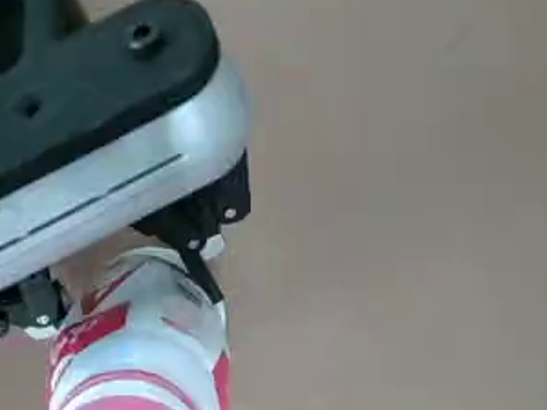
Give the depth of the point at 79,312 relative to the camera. ~8.3 inches
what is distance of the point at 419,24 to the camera ~13.8 inches
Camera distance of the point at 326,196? ~13.7 inches
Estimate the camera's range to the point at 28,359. ~13.2 inches
